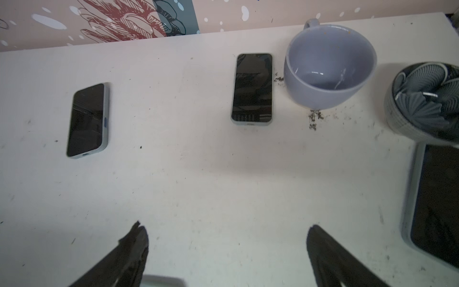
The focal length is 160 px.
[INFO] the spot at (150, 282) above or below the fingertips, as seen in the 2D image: below
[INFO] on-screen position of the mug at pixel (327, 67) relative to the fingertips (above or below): above
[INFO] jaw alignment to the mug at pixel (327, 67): right by 7 inches and up by 3 inches
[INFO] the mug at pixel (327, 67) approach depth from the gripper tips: 9 inches
